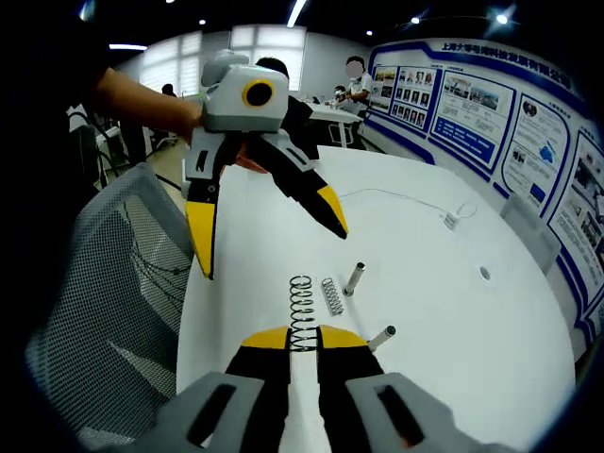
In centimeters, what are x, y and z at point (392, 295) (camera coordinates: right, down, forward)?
(13.0, 9.3, 26.8)

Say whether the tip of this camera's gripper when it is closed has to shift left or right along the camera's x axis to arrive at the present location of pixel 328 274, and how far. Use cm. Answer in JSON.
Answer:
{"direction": "right", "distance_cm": 3.0}

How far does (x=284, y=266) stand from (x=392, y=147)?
3.698m

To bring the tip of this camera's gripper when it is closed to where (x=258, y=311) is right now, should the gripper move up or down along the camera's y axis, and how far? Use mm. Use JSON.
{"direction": "down", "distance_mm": 35}

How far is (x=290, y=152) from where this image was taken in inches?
7.04

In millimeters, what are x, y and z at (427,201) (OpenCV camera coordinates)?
(377, -100, 526)

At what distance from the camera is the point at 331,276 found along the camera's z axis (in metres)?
0.287

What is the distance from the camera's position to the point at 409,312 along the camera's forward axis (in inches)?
9.71

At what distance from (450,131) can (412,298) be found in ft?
8.729

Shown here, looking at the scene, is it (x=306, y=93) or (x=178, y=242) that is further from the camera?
(x=306, y=93)

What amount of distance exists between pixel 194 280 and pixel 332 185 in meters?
0.391

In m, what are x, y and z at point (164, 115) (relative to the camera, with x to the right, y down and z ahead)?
(-0.184, -0.155, 0.177)

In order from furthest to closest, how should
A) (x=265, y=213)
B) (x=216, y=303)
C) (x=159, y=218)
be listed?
(x=265, y=213)
(x=159, y=218)
(x=216, y=303)

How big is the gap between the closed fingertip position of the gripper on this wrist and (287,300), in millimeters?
128

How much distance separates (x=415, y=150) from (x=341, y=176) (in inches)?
110.73

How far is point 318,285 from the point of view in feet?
0.892

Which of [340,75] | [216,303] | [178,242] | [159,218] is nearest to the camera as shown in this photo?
[216,303]

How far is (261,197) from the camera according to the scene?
420mm

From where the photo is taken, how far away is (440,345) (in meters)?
0.203

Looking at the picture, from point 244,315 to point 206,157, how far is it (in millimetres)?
184

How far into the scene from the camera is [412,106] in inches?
92.53

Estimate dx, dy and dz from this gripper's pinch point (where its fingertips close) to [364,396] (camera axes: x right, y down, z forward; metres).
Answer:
(0.014, -0.011, -0.081)

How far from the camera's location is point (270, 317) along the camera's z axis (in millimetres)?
226

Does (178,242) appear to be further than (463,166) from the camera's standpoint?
No

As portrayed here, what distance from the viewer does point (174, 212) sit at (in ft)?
0.884

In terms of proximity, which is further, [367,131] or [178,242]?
[367,131]

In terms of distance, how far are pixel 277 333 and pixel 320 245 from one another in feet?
0.799
